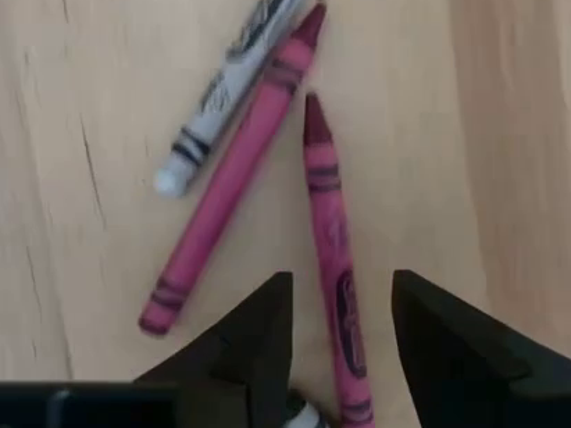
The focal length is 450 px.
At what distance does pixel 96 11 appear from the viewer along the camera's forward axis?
0.11 m

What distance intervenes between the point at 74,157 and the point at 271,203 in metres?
0.05

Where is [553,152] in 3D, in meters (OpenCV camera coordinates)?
(0.071, -0.016, 0.115)

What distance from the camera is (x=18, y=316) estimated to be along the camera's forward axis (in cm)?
12.0

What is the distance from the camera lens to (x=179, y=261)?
11.3 cm

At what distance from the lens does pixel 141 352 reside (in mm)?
121

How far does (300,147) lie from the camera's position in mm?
116

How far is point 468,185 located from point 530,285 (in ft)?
0.10

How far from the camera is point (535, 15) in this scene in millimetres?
112

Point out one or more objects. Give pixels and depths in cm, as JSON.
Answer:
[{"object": "maroon crayon", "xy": [332, 254], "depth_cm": 11.2}, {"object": "pink crayon", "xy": [235, 170], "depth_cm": 11.1}]

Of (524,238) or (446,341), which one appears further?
(524,238)

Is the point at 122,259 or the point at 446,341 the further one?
the point at 122,259

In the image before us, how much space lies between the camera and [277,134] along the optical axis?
115 millimetres

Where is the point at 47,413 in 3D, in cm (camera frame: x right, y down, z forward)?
(-1.9, 1.6, 3.6)

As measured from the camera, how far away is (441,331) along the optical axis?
0.08m

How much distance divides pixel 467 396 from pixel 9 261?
11.3 centimetres

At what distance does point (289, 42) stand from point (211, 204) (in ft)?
0.14
